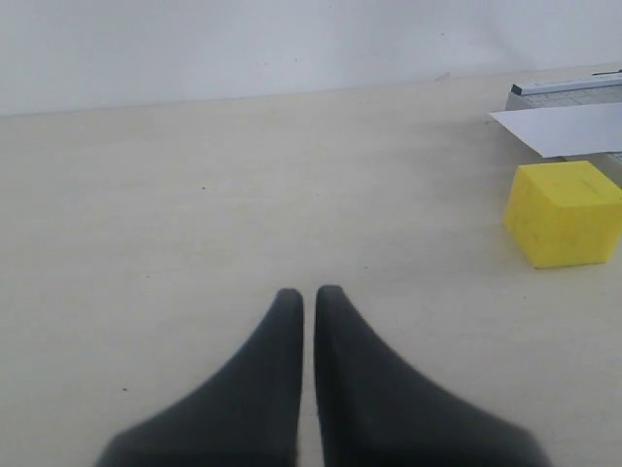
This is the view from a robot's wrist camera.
Prompt: Forward gap along the approach axis between gripper tips and the yellow cube at 565,206?
A) 221 mm B) 123 mm
Response: A

Prompt: The yellow cube at 565,206 sideways from the fingers: how far?
A) left by 180 mm B) right by 180 mm
Response: B

